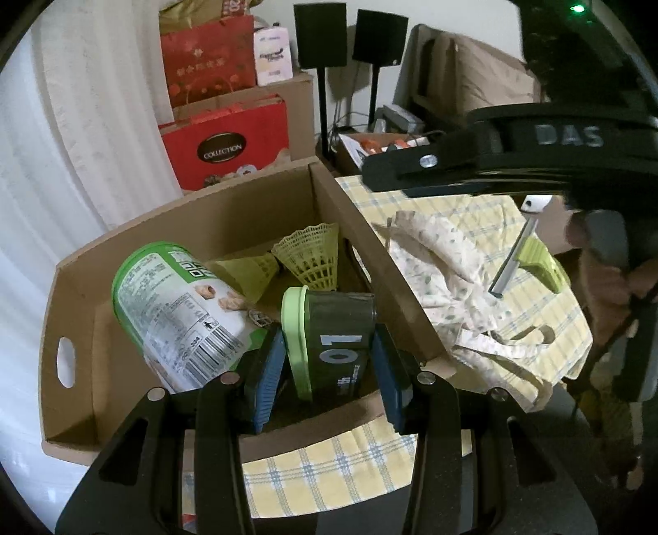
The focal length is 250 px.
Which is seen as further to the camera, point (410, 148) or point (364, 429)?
point (364, 429)

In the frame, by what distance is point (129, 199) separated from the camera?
257 millimetres

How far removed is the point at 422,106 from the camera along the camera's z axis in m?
0.831

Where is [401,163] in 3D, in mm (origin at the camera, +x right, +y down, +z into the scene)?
(33, -45, 102)

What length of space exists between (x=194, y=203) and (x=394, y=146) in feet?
2.175

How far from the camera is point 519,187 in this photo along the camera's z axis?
4.51 inches

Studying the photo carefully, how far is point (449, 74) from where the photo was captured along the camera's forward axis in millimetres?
709

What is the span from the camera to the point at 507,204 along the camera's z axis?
0.365m

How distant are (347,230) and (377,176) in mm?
95

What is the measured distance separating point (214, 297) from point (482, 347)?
23.5 cm

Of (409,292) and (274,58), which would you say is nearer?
(409,292)

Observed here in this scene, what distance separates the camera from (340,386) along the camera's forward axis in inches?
5.47

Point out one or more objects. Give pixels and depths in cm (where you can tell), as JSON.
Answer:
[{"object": "dark green container", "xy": [337, 333], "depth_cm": 11.4}, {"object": "cardboard box", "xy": [74, 288]}, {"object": "green-and-white snack canister", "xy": [177, 309], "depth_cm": 14.0}]

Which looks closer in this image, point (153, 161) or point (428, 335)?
point (428, 335)

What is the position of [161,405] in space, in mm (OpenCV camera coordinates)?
(-54, 45, 60)

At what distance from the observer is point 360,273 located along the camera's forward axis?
0.234 m

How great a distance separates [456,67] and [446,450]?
1127 millimetres

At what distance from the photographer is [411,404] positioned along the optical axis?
0.073 metres
